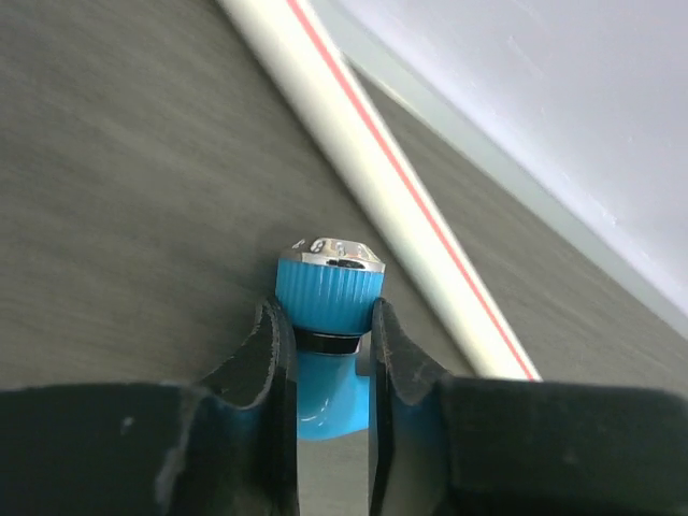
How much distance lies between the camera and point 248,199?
0.16 meters

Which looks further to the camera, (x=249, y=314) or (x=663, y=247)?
(x=663, y=247)

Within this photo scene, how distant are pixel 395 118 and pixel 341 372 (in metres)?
0.13

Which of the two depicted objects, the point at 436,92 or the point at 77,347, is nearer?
the point at 77,347

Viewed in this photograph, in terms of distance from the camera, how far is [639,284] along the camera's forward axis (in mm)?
349

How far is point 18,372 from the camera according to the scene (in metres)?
0.12

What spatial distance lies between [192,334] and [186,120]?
0.07 meters

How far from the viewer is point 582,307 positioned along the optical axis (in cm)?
29.1

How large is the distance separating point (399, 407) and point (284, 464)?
39 mm

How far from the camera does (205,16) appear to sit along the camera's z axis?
0.15 metres

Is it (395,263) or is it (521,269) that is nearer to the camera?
(395,263)

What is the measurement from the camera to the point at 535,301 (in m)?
0.26

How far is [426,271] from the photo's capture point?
18.5 centimetres

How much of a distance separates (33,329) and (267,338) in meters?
0.07

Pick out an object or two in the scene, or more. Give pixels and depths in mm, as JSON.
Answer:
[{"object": "bright blue faucet", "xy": [327, 296], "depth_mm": 133}]

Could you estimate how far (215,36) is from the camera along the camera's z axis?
6.00 inches

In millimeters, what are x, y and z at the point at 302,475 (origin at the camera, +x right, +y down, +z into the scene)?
(-16, 83, 162)

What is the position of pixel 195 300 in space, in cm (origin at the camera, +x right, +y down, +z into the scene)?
(-5.1, 1.4, 14.3)
